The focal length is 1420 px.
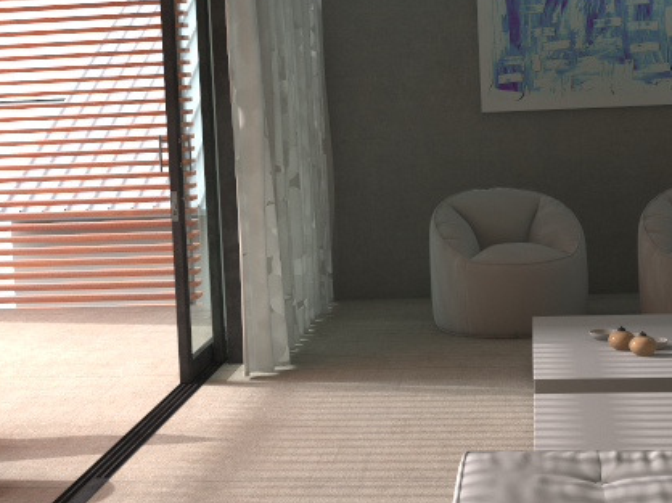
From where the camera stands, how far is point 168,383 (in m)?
7.45

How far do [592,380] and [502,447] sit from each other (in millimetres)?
467

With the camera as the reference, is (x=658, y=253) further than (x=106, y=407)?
Yes

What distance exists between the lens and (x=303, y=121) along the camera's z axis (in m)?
8.61

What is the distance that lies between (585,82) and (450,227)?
1.61 m

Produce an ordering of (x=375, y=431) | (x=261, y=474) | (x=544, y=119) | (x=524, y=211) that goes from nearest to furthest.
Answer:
(x=261, y=474), (x=375, y=431), (x=524, y=211), (x=544, y=119)

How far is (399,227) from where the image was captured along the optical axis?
9583 millimetres

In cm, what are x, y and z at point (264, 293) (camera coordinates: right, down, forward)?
(-37, 21, 738)

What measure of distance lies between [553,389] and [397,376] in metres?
1.43

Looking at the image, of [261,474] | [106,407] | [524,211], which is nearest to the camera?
[261,474]

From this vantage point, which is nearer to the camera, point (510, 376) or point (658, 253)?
point (510, 376)

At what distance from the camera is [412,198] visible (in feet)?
31.3

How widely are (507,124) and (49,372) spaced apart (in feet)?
11.3

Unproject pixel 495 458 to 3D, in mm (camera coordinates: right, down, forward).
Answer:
(471, 607, 4255)

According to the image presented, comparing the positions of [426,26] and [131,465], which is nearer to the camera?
[131,465]

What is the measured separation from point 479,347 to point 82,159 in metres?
6.81

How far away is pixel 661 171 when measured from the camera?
30.5 ft

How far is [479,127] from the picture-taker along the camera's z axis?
30.9 feet

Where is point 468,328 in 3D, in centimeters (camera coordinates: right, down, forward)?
(75, 43, 816)

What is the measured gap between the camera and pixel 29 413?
272 inches

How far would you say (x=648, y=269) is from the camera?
319 inches

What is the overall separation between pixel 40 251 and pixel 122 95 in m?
5.13

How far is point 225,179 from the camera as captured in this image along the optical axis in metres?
7.62
